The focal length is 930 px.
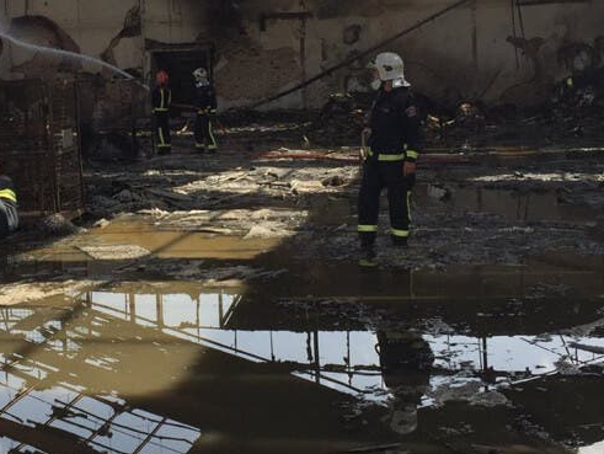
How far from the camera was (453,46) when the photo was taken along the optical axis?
74.9 feet

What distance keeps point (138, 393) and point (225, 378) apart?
527 mm

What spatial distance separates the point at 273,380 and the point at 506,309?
2131 mm

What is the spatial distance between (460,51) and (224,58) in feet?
19.4

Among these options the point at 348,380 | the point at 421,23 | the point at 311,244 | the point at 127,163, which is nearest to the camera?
the point at 348,380

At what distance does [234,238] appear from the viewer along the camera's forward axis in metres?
9.73

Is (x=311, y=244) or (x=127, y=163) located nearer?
(x=311, y=244)

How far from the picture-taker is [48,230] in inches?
393

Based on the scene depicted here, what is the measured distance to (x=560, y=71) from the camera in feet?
73.4

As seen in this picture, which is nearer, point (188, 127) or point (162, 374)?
point (162, 374)

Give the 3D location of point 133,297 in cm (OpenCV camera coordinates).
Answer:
(-134, 56, 732)

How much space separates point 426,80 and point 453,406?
1873cm

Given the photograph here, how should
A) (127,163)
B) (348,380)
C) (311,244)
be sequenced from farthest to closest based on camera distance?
(127,163) → (311,244) → (348,380)

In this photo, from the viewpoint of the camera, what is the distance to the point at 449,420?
15.6 ft

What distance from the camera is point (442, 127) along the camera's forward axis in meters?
20.4

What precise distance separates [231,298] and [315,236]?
249cm

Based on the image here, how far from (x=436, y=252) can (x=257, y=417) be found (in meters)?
4.16

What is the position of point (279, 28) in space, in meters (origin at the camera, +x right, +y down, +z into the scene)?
(-0.56, -5.05, 23.46)

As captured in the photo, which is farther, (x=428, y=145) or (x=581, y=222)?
(x=428, y=145)

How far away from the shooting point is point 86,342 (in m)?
6.11

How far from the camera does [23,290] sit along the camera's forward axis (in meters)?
7.58

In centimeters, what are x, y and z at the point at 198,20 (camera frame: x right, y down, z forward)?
(-267, -535, 2362)

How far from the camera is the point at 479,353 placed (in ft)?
19.0
